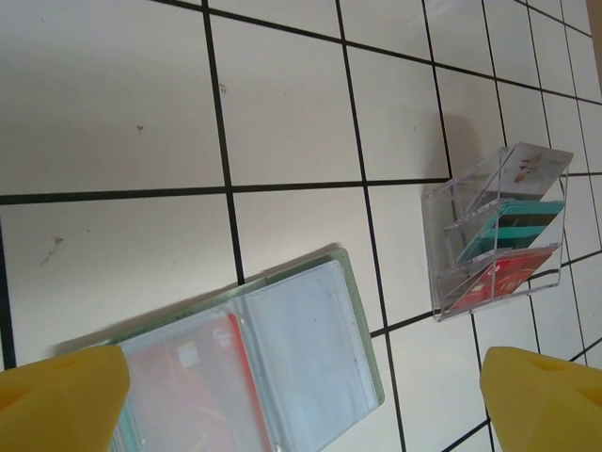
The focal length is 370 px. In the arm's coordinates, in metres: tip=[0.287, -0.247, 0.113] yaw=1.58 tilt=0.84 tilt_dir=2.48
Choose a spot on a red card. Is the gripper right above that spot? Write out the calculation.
Red card: pixel (202, 378)
Going straight down, the gripper lands at: (185, 330)
Error right in the image: about 0.010 m
Error up in the image: about -0.023 m
Image right, in the arm's axes = (cos(yaw), sin(yaw)) = (cos(1.58), sin(1.58)) = (-0.009, 1.000)
Image up, in the arm's axes = (-sin(yaw), cos(yaw)) = (-1.000, -0.009)
Move = error right * image right + error up * image up = 0.010 * (-0.009, 1.000) + (-0.023) * (-1.000, -0.009) = (0.023, 0.010) m
Target = tip + move = (0.287, -0.247) + (0.023, 0.010) = (0.310, -0.237) m
Distance to move = sqrt(0.023^2 + 0.010^2) = 0.025 m
Lined up (within 0.02 m)? 0.025 >= 0.02, so no
